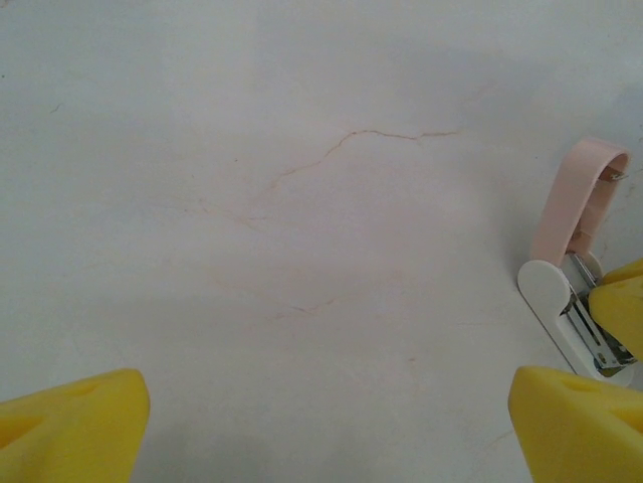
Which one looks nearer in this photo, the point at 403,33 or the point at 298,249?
the point at 298,249

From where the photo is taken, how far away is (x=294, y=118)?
22.4cm

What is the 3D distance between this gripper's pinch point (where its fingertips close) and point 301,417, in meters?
0.06

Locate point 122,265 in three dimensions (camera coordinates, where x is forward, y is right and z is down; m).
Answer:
(0.163, -0.083, 0.010)

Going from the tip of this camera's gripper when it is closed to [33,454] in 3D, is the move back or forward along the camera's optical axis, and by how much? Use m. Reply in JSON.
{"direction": "back", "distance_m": 0.033}

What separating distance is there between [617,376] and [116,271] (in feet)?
0.74

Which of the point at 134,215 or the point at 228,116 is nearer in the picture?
the point at 134,215

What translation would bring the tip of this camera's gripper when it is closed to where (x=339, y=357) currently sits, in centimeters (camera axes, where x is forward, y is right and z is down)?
(6.9, 0.5, 1.3)

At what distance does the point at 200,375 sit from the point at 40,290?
0.07 m

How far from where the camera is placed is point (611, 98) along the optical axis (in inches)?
11.99

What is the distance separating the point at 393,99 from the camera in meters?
0.25

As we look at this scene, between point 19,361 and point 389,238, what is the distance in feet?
0.52

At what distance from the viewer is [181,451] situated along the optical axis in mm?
135

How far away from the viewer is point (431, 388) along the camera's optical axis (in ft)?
0.54

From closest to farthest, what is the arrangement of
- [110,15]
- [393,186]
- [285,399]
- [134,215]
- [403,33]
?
[285,399] < [134,215] < [393,186] < [110,15] < [403,33]

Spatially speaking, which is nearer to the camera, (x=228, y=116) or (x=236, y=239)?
(x=236, y=239)

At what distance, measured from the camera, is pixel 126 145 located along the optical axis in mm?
192

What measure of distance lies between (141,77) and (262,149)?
81mm

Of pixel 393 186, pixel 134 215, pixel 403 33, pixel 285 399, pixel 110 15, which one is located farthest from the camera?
pixel 403 33

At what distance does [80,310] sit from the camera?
0.15 m

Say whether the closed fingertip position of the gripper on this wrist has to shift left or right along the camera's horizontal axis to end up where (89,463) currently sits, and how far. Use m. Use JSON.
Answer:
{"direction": "left", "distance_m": 0.045}

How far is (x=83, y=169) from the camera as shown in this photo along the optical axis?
0.594 ft

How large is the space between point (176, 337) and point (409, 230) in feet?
0.39

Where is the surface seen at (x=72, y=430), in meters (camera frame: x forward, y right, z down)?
(0.068, -0.044, 0.033)

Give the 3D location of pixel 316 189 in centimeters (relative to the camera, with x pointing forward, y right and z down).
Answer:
(20.2, -0.3, -2.6)

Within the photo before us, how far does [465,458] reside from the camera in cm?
15.3

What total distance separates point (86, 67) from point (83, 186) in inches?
3.16
